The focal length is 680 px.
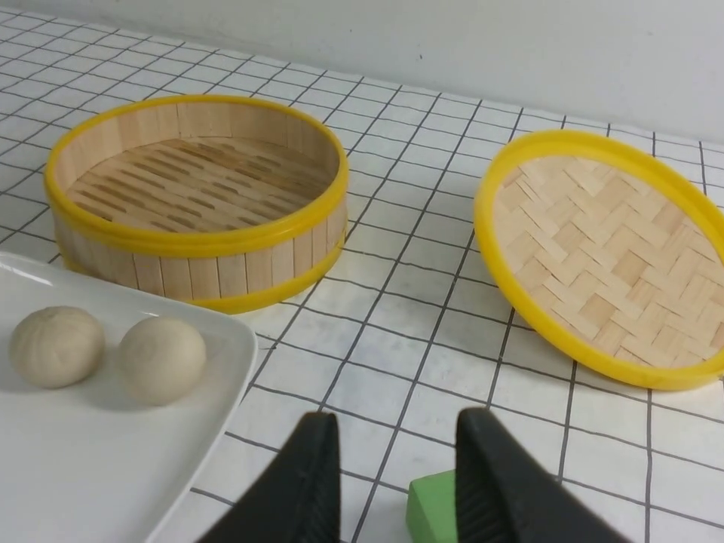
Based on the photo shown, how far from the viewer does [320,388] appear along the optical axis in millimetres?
427

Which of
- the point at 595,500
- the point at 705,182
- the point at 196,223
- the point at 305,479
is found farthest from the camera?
the point at 705,182

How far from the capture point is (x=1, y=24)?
900 millimetres

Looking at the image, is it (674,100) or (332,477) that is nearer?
(332,477)

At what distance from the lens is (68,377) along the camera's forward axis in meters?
0.40

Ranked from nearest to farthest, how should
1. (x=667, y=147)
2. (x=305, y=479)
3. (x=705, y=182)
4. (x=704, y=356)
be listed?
(x=305, y=479) < (x=704, y=356) < (x=705, y=182) < (x=667, y=147)

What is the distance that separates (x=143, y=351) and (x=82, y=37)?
644 mm

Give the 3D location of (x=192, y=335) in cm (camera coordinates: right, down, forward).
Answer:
(-9.8, 3.7, 39.7)

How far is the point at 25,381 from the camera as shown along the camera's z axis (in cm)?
41.4

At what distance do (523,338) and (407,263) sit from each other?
111 mm

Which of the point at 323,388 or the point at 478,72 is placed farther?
the point at 478,72

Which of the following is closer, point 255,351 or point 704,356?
point 255,351

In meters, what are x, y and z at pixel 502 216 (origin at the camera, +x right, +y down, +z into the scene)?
(0.099, -0.038, 0.481)

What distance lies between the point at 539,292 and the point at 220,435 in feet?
0.76

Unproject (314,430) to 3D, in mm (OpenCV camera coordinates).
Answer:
(-7, 25, 106)

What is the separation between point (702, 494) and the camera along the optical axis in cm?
37.7

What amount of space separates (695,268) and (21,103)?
2.170 ft

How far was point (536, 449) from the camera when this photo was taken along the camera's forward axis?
1.301 ft

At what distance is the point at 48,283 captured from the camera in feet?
1.55

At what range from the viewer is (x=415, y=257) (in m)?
0.54

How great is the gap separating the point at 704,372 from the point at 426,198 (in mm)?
273

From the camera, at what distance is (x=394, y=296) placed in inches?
19.79

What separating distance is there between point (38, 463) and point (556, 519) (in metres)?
0.36
